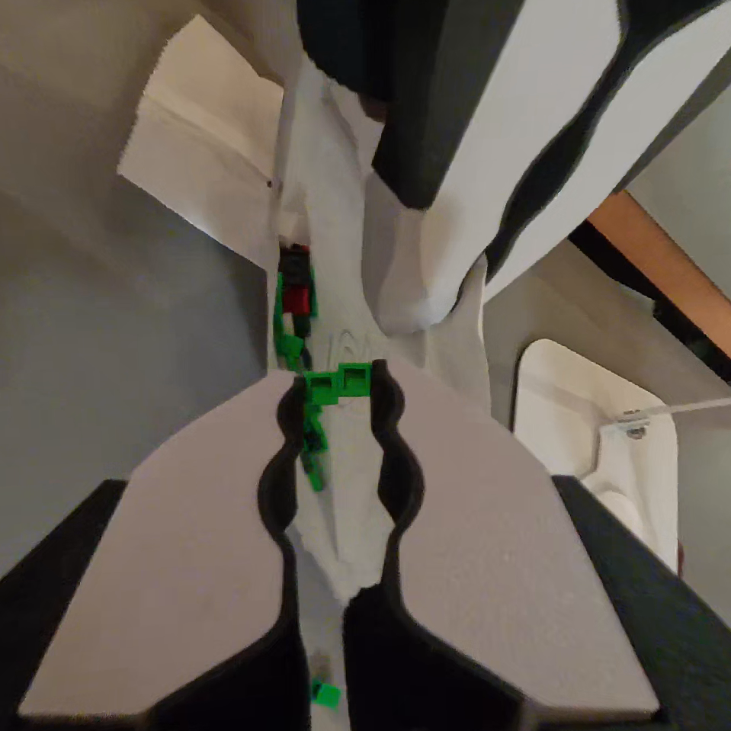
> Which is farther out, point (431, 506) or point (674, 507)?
point (674, 507)
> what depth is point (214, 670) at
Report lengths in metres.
0.064 meters
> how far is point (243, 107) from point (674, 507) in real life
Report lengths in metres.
0.372 meters
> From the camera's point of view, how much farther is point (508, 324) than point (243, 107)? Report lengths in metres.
0.082 meters
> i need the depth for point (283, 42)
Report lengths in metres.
0.314 meters
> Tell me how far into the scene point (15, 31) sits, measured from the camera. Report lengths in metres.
0.237 meters
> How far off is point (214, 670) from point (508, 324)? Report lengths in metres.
0.326 meters
